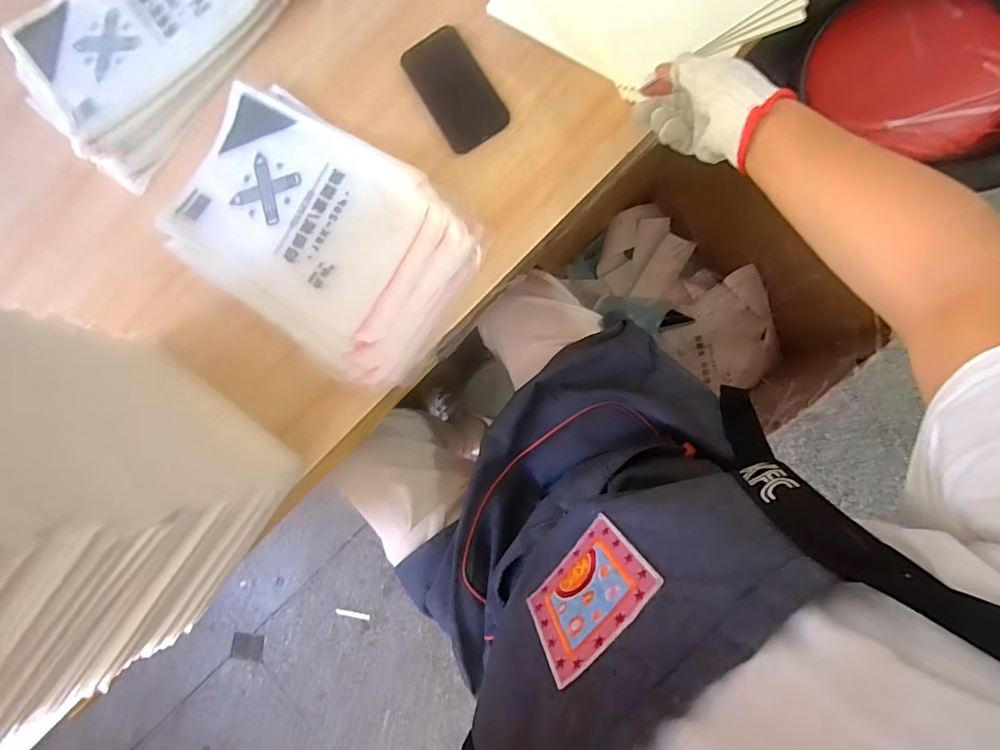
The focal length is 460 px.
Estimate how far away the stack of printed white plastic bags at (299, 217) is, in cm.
54.0
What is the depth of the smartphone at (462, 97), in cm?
53.3
